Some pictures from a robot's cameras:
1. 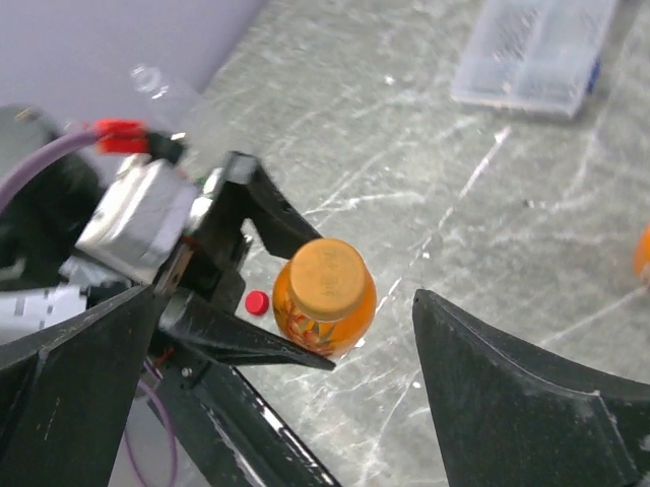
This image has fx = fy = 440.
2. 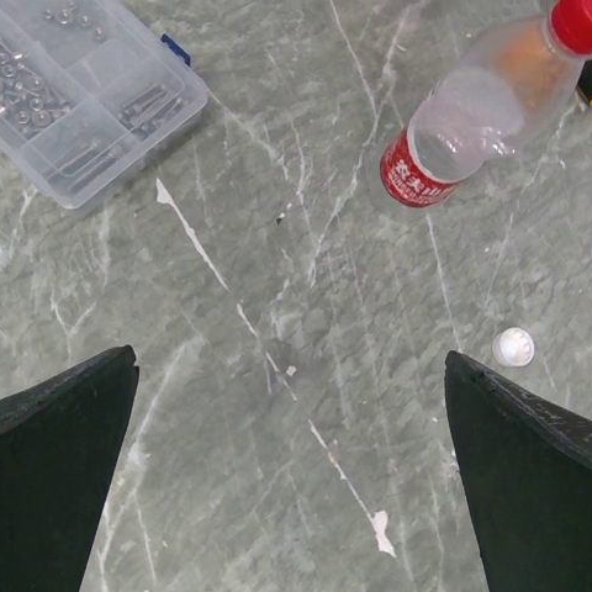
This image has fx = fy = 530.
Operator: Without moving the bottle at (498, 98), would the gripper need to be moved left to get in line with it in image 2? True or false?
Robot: False
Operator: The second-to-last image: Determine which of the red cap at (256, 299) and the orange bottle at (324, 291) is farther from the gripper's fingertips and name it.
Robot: The red cap
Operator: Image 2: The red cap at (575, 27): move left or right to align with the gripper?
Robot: Left
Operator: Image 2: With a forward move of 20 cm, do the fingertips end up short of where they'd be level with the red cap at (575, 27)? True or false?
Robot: False
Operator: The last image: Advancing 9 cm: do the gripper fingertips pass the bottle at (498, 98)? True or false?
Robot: False
